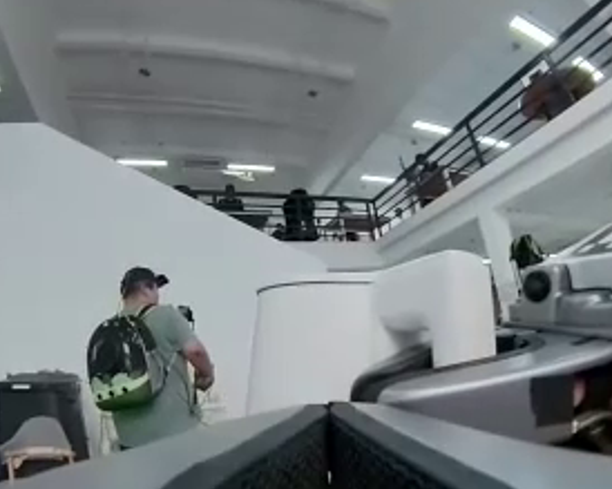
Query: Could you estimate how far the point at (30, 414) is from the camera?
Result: The point at (30, 414) sits about 1.73 metres away.
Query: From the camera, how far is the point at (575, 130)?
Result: The depth is 2.53 metres.
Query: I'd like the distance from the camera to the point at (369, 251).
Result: 5.52 metres, roughly.
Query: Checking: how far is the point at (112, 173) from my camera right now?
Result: The depth is 2.99 metres.
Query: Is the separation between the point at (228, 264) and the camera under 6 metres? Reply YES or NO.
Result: YES
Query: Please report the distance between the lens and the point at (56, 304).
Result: The depth is 2.42 metres.
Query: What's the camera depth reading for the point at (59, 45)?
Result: Its depth is about 3.71 metres.
